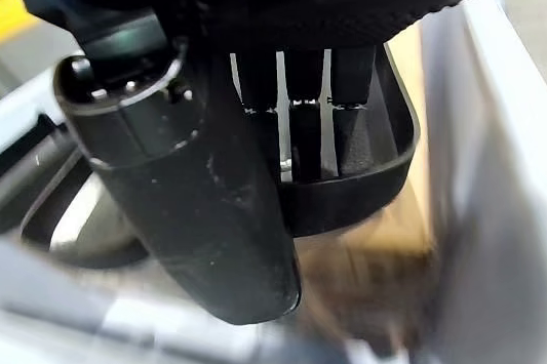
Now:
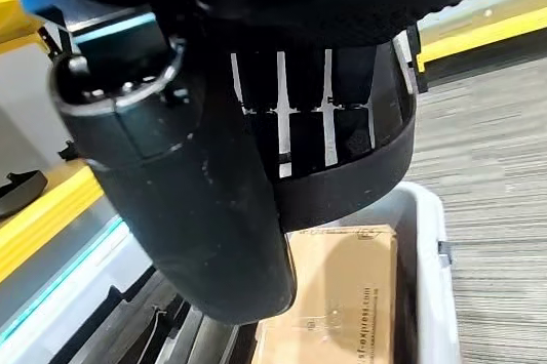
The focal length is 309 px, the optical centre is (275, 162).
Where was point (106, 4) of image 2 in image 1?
on the gripper
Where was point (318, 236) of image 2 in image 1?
hidden
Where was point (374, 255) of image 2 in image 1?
hidden
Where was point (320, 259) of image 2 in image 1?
hidden
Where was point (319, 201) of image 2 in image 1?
on the gripper
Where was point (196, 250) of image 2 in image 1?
on the gripper
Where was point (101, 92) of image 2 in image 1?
on the gripper
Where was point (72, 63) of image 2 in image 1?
on the gripper
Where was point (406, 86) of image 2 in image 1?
moved
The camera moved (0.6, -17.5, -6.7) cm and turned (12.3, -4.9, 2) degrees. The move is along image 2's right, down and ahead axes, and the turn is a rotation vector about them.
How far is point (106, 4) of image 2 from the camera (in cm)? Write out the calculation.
Match in image 1: it moves with the camera, so can't triangulate
Estimated depth ~ 5.0 cm
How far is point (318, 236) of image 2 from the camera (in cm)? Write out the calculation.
Match in image 1: hidden, so can't triangulate
Estimated depth ~ 42.2 cm
